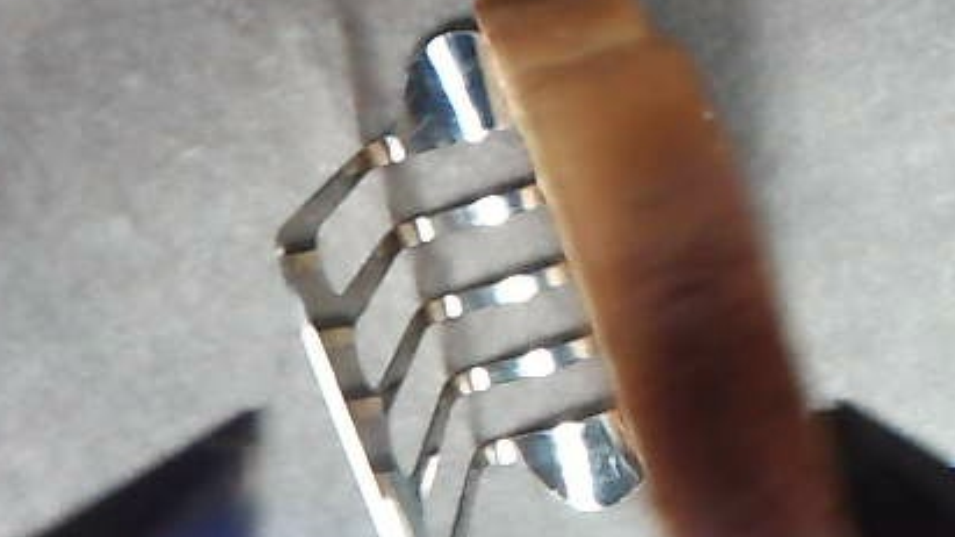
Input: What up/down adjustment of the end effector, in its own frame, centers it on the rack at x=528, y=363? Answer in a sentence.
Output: The TCP, moving up or down in the gripper frame to center on the rack at x=528, y=363, needs to go 4.4 centimetres down.
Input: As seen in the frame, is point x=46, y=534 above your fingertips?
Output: No.
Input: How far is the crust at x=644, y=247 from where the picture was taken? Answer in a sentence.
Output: From where the picture was taken, the crust at x=644, y=247 is about 9.8 centimetres away.
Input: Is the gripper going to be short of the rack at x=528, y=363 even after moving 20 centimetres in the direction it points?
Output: no
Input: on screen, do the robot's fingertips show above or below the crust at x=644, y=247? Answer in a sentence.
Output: In the picture, the robot's fingertips are below the crust at x=644, y=247.
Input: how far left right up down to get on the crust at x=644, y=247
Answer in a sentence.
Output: Lining up the fingers on the crust at x=644, y=247 means moving them 0.9 centimetres right and 3.5 centimetres up.
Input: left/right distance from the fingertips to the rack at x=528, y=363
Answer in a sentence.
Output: The side offset from the fingertips to the rack at x=528, y=363 works out to 0.4 centimetres left.
